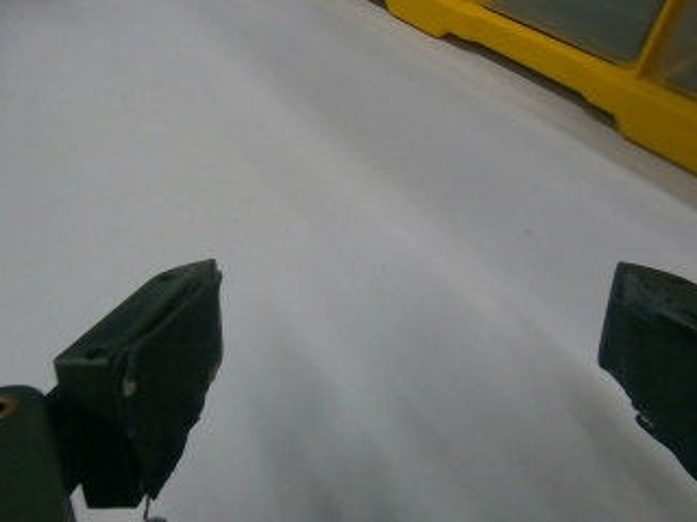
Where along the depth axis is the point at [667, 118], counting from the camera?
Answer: From the lens, the point at [667, 118] is about 21.7 cm away.
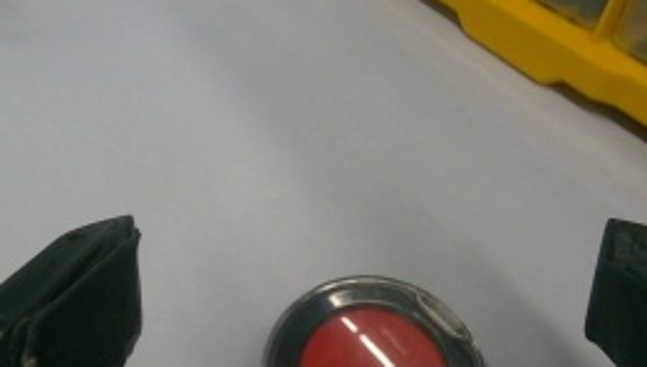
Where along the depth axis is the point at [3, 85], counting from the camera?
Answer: From the lens, the point at [3, 85] is about 23.8 cm away.
